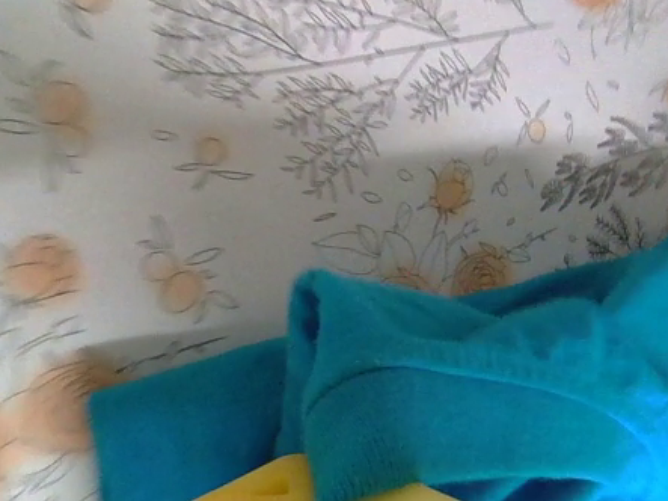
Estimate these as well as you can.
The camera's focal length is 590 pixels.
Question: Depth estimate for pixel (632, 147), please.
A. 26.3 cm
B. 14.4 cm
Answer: A

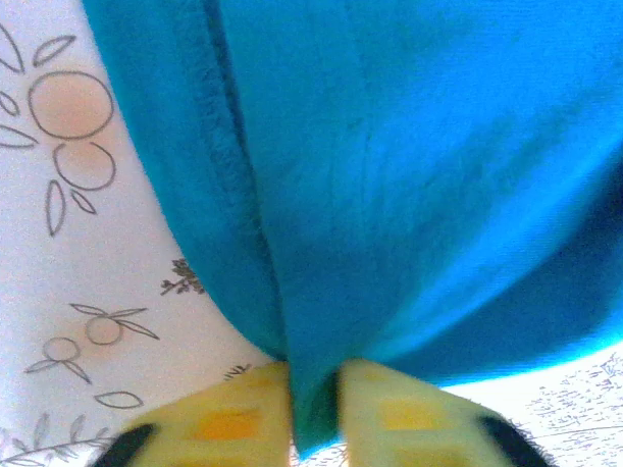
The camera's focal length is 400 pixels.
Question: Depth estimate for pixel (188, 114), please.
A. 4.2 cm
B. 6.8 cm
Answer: B

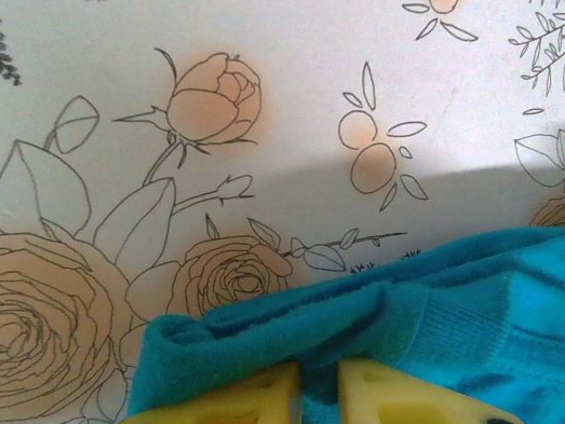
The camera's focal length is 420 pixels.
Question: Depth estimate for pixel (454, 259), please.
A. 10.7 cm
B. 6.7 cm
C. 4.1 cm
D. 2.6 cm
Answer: A

